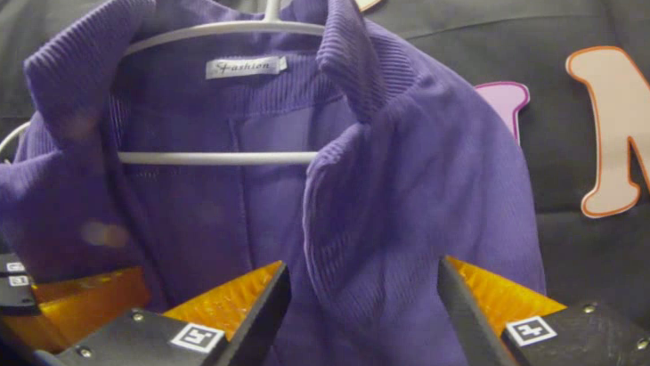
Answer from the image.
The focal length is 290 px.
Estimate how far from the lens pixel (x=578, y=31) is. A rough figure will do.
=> I'd estimate 0.25m.
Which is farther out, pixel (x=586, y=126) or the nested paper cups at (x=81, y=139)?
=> I don't see the nested paper cups anywhere in the frame.
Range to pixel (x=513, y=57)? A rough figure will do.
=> Close to 0.34m.
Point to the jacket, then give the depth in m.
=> (x=412, y=201), 0.16m
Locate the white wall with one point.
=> I'd need a view that shows the white wall, and this one doesn't.
